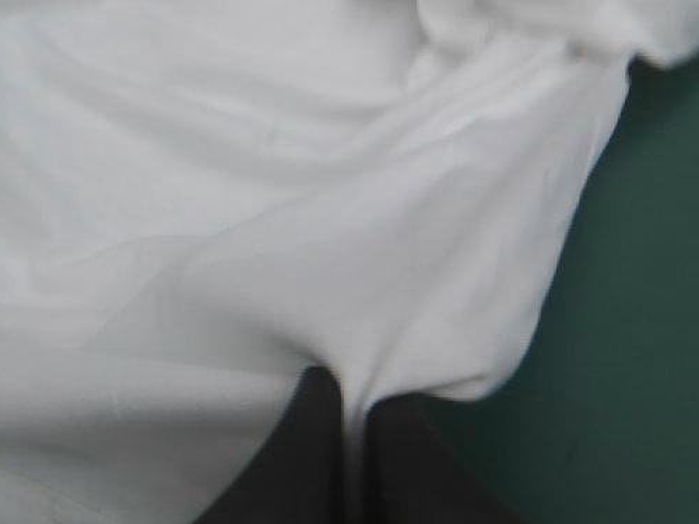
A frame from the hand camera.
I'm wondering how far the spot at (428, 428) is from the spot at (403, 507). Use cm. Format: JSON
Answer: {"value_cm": 2.0}
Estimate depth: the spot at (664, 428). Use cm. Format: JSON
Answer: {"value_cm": 30.8}
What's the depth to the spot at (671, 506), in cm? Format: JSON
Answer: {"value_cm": 29.9}
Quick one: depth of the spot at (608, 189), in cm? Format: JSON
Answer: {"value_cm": 34.3}
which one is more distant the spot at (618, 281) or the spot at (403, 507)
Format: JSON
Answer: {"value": "spot at (618, 281)"}
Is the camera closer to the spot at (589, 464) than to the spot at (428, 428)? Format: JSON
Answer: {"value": false}
